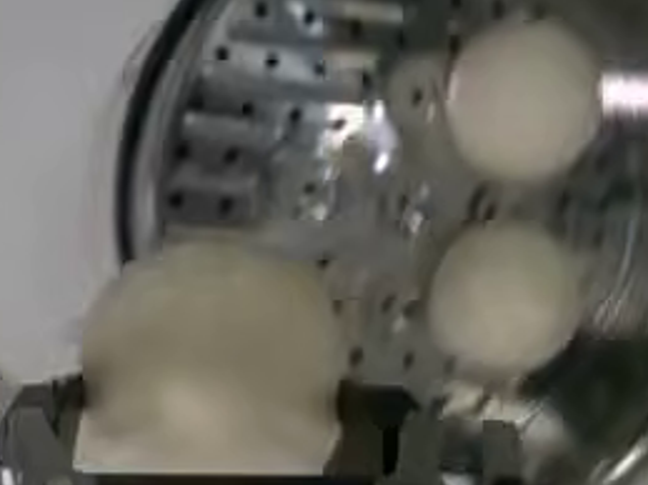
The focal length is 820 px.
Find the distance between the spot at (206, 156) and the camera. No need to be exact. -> 38 cm.
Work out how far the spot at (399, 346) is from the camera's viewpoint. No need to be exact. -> The spot at (399, 346) sits about 43 cm away.
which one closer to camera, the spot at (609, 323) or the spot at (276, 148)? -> It's the spot at (276, 148).
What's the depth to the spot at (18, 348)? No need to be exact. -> 49 cm from the camera.
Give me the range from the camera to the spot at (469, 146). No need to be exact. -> 43 cm.
